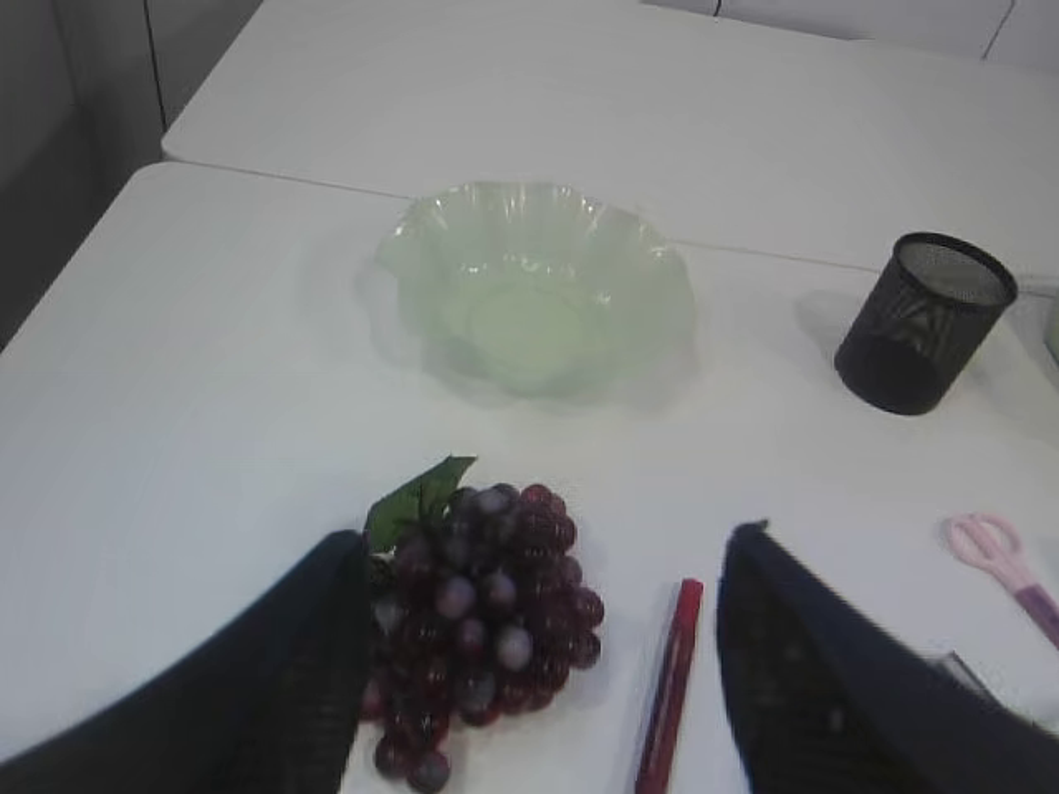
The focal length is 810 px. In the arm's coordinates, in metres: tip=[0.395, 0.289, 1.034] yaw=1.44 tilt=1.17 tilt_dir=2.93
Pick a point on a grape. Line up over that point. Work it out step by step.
Grape: pixel (480, 604)
Spot straight below the gripper: below the image
Error right in the image ≈ 0.018 m
Error up in the image ≈ 0.121 m
Image right, in the arm's axes = (cos(yaw), sin(yaw)) = (cos(1.44), sin(1.44)) = (0.130, 0.991)
Image up, in the arm's axes = (-sin(yaw), cos(yaw)) = (-0.991, 0.130)
Move = error right · image right + error up · image up = 0.018 · (0.130, 0.991) + 0.121 · (-0.991, 0.130) = (-0.118, 0.034) m
New position = tip + move = (0.395, 0.289) + (-0.118, 0.034) = (0.277, 0.323) m
Distance to move = √((-0.118)² + 0.034²) = 0.123 m
Lined up before moving (within 0.02 m)? 0.123 ≥ 0.02, so no
